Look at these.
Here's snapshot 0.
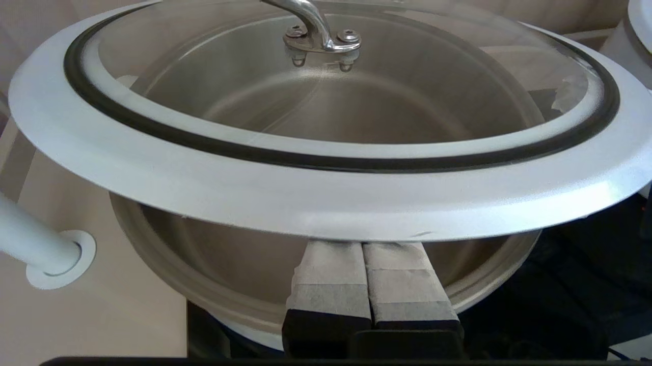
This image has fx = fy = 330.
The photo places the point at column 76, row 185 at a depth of 35.9 cm.
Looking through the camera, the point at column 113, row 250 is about 31.9 cm away.
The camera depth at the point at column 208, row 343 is 28.3 cm.
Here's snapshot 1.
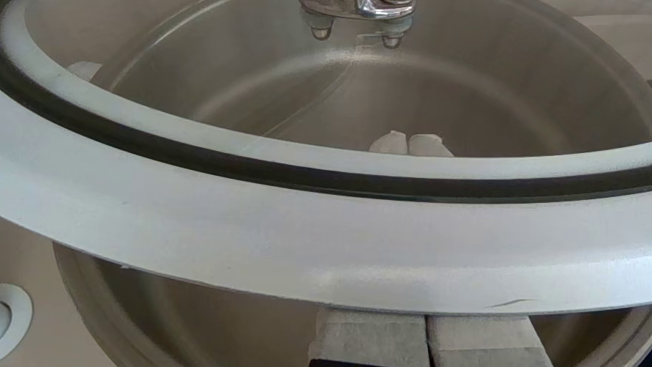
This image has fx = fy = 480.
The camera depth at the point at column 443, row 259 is 8.2 cm.
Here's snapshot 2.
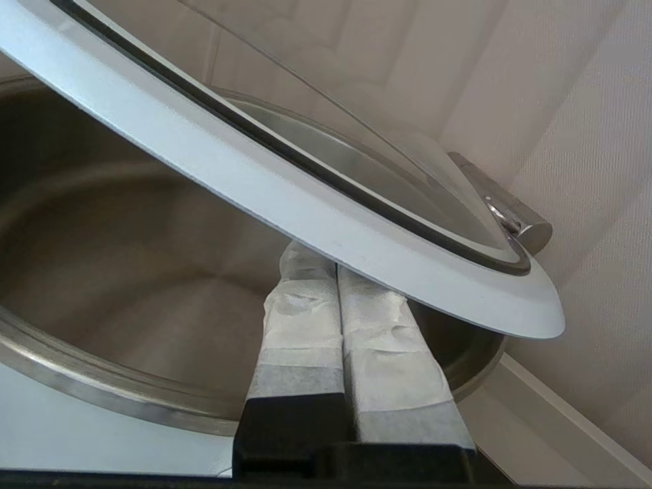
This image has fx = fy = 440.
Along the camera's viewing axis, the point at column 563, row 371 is 34.5 cm out.
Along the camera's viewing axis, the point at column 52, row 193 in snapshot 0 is 35.2 cm out.
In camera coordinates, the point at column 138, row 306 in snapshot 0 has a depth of 29.0 cm.
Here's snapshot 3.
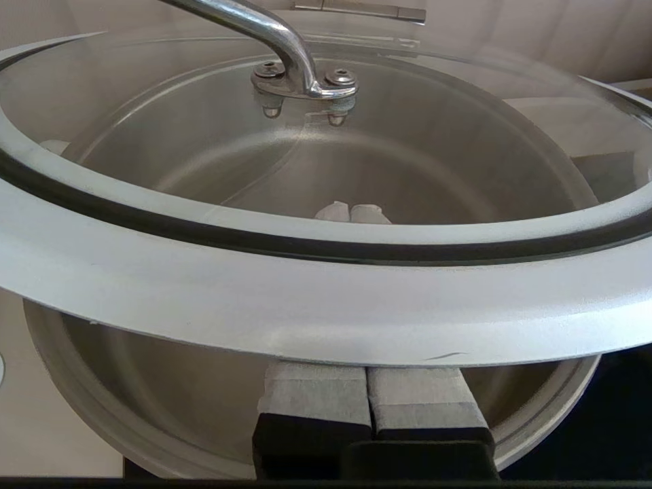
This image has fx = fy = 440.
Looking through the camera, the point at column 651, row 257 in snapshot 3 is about 10.3 cm away.
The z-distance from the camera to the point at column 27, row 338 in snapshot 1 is 32.0 cm.
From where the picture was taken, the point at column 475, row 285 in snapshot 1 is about 8.0 cm away.
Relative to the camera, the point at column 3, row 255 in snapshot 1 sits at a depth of 35.8 cm.
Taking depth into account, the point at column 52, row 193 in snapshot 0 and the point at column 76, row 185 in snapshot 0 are 2.4 cm apart.
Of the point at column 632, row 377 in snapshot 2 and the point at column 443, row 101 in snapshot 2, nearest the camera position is the point at column 632, row 377 in snapshot 2.
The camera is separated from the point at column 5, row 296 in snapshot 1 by 33.6 cm.
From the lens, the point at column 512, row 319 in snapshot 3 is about 8.8 cm away.
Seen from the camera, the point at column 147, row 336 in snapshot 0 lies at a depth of 27.7 cm.
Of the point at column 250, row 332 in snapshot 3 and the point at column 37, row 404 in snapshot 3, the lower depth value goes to the point at column 250, row 332 in snapshot 3.
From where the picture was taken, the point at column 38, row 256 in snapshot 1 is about 35.6 cm away.
